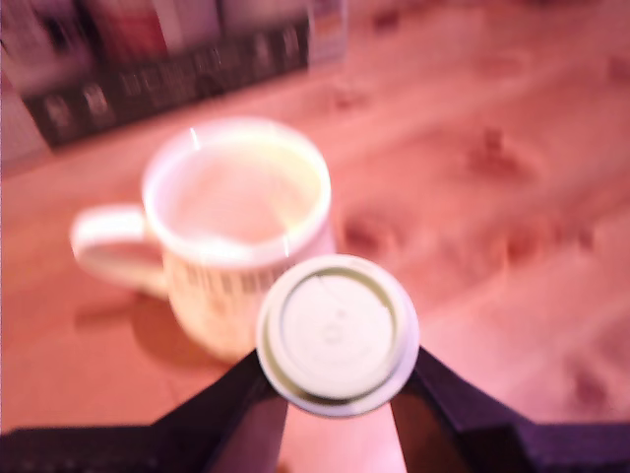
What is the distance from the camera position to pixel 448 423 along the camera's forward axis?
0.08m

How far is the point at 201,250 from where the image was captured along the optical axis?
0.584 feet

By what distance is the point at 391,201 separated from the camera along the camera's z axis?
0.32 m

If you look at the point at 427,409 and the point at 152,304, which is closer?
the point at 427,409

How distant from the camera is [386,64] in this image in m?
0.43

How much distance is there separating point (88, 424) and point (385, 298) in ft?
0.64

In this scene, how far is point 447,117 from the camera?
1.241 feet

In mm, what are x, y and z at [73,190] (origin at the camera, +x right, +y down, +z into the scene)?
(-171, -33, 320)

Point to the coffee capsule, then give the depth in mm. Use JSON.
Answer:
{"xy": [338, 334], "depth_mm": 98}

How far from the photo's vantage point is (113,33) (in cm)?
31.3

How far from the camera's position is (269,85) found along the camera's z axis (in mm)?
401

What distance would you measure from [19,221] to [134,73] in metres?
0.13

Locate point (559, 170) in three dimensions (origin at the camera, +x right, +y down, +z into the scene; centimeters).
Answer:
(18.6, -5.0, 34.1)

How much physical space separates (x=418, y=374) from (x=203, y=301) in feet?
0.41

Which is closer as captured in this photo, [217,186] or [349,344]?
[349,344]

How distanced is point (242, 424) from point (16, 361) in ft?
0.71

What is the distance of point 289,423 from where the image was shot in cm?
22.5

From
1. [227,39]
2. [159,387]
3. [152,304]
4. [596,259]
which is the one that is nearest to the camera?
[159,387]
